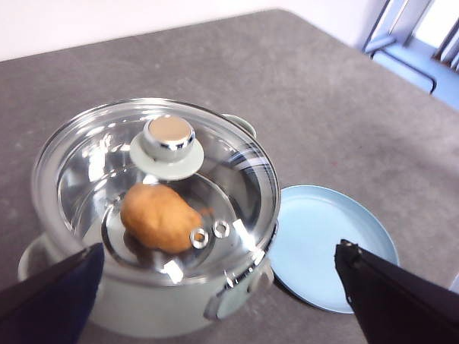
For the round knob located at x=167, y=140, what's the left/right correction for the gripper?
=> 4.8 cm to the left
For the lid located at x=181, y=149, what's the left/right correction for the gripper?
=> 3.6 cm to the left
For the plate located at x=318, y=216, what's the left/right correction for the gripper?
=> 14.9 cm to the right
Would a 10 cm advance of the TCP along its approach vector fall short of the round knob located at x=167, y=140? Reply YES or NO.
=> YES
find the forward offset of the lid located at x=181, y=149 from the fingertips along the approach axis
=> 18.7 cm
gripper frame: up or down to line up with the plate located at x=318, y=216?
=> down
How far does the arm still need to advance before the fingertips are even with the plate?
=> 36.5 cm
